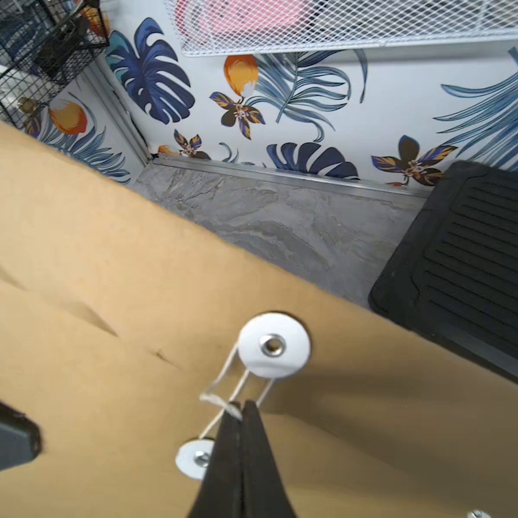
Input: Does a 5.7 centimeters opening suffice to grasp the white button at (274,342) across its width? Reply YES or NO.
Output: YES
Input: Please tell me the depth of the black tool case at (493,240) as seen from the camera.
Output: 39 centimeters
